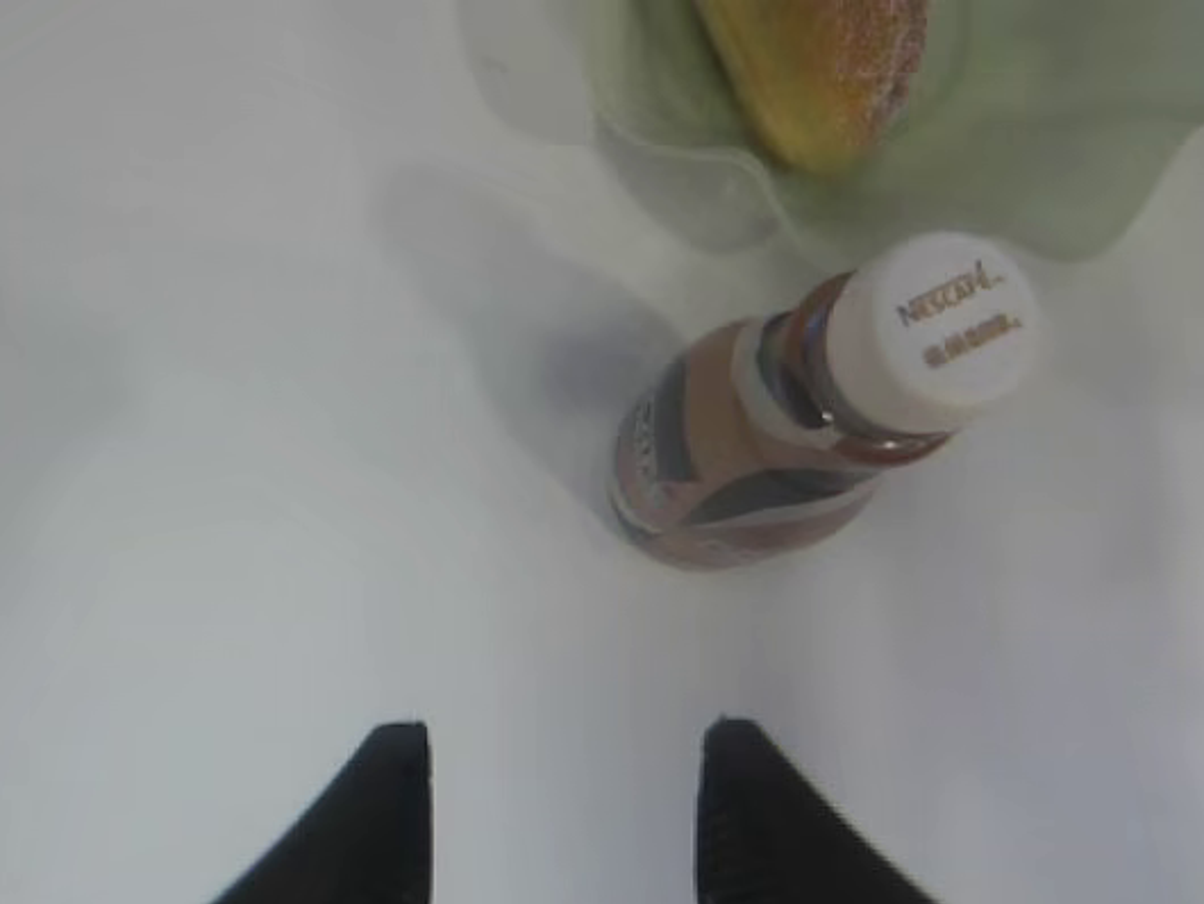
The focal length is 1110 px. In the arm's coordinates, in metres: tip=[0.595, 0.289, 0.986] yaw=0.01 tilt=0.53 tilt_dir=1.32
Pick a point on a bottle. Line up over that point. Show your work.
Bottle: at (764, 437)
Where the gripper would land: (444, 719)
Error right in the image ≈ 0.057 m
Error up in the image ≈ 0.062 m
Image right, in the arm's axes = (cos(yaw), sin(yaw)) = (cos(0.01), sin(0.01)) = (1.000, 0.010)
Image up, in the arm's axes = (-sin(yaw), cos(yaw)) = (-0.010, 1.000)
Move = error right * image right + error up * image up = 0.057 * (1.000, 0.010) + 0.062 * (-0.010, 1.000) = (0.056, 0.063) m
New position = tip + move = (0.595, 0.289) + (0.056, 0.063) = (0.651, 0.352) m
Length of the move = sqrt(0.056^2 + 0.063^2) = 0.084 m
Lined up before moving (within 0.02 m)? 0.084 >= 0.02, so no
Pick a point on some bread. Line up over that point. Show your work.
Bread: at (821, 69)
Where the gripper would land: (444, 719)
Error right in the image ≈ 0.097 m
Error up in the image ≈ 0.182 m
Image right, in the arm's axes = (cos(yaw), sin(yaw)) = (cos(0.01), sin(0.01)) = (1.000, 0.010)
Image up, in the arm's axes = (-sin(yaw), cos(yaw)) = (-0.010, 1.000)
Move = error right * image right + error up * image up = 0.097 * (1.000, 0.010) + 0.182 * (-0.010, 1.000) = (0.095, 0.183) m
New position = tip + move = (0.595, 0.289) + (0.095, 0.183) = (0.690, 0.472) m
Length of the move = sqrt(0.095^2 + 0.183^2) = 0.206 m
Lined up before moving (within 0.02 m)? 0.206 >= 0.02, so no
